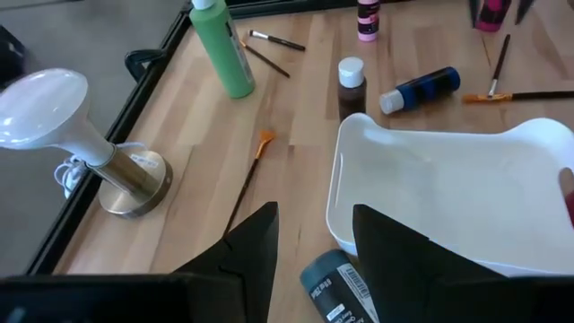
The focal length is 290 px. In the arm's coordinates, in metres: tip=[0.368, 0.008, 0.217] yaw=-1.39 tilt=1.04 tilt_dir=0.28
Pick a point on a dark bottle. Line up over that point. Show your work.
Dark bottle: at (336, 286)
Where the gripper would land: (336, 311)
Gap right in the image ≈ 0.001 m
Gap up in the image ≈ 0.018 m
Image right, in the arm's axes = (cos(yaw), sin(yaw)) = (cos(-1.39), sin(-1.39)) = (0.180, -0.984)
Image up, in the arm's axes = (-sin(yaw), cos(yaw)) = (0.984, 0.180)
Move = gap right × image right + gap up × image up = 0.001 × (0.180, -0.984) + 0.018 × (0.984, 0.180) = (0.018, 0.002) m
Target = tip + move = (0.368, 0.008) + (0.018, 0.002) = (0.386, 0.010) m
Length of the move = √(0.018² + 0.002²) = 0.018 m
Lined up before the move (within 0.02 m)? 0.018 < 0.02, so yes
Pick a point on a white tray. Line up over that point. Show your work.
White tray: at (430, 179)
Where the gripper would land: (336, 311)
Gap right in the image ≈ 0.115 m
Gap up in the image ≈ 0.134 m
Image right, in the arm's axes = (cos(yaw), sin(yaw)) = (cos(-1.39), sin(-1.39)) = (0.180, -0.984)
Image up, in the arm's axes = (-sin(yaw), cos(yaw)) = (0.984, 0.180)
Move = gap right × image right + gap up × image up = 0.115 × (0.180, -0.984) + 0.134 × (0.984, 0.180) = (0.153, -0.089) m
Target = tip + move = (0.368, 0.008) + (0.153, -0.089) = (0.521, -0.081) m
Length of the move = √(0.153² + (-0.089)²) = 0.177 m
Lined up before the move (within 0.02 m)? 0.177 ≥ 0.02, so no
